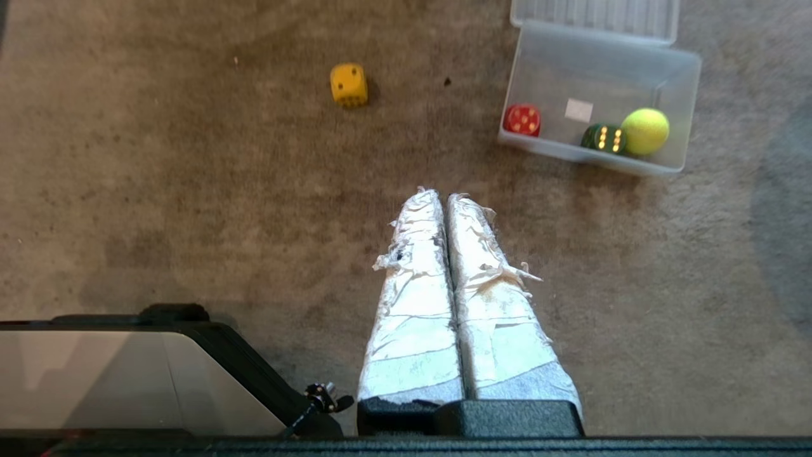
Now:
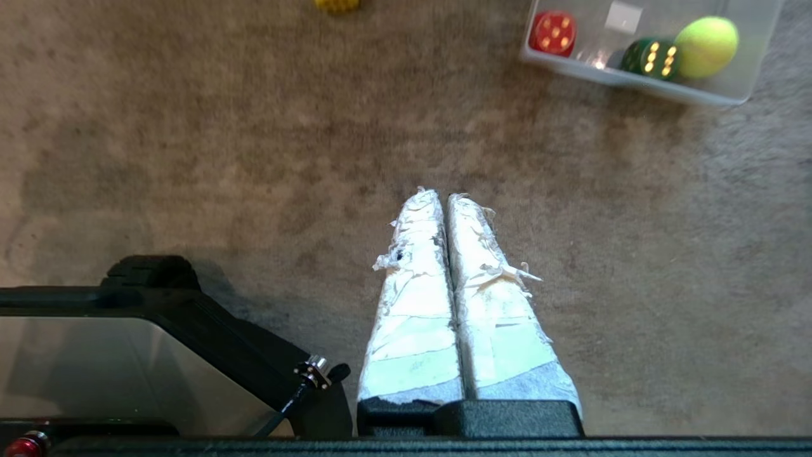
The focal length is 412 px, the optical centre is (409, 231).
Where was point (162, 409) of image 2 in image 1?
[185, 420]
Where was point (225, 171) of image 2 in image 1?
[248, 232]
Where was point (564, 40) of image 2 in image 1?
[532, 125]
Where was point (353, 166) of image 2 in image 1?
[360, 229]
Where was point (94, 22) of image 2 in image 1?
[155, 115]
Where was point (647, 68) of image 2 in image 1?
[600, 146]
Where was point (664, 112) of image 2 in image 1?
[622, 182]
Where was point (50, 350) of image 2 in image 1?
[96, 362]
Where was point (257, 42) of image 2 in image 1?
[284, 129]
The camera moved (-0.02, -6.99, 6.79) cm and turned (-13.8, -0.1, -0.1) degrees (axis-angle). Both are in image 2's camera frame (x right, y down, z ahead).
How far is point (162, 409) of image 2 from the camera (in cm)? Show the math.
Match in image 1: (185, 420)
Lens distortion: small
With the camera's turn undone = (185, 420) rotated by (13.8, 0.1, 0.1) degrees = (202, 309)
Shift in y = 309 - 409 = -100 px
Pixels from centre = 309 - 231 = 78 px
Depth = (focal length × move down - pixels from centre × move ahead) / shift = (412 × (-6.99) - 78 × 6.79) / (-100) = (-2879.88 - 529.62) / (-100) = -3409.5 / (-100) = 34.1 cm
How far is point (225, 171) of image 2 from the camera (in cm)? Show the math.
Match in image 1: (248, 232)
Lens distortion: small
With the camera's turn undone = (248, 232) rotated by (13.8, 0.1, 0.1) degrees = (244, 131)
Shift in y = 131 - 171 = -40 px
Pixels from centre = 131 - 231 = -100 px
Depth = (focal length × move down - pixels from centre × move ahead) / shift = (412 × (-6.99) - (-100) × 6.79) / (-40) = (-2879.88 - (-679)) / (-40) = -2200.88 / (-40) = 55.0 cm
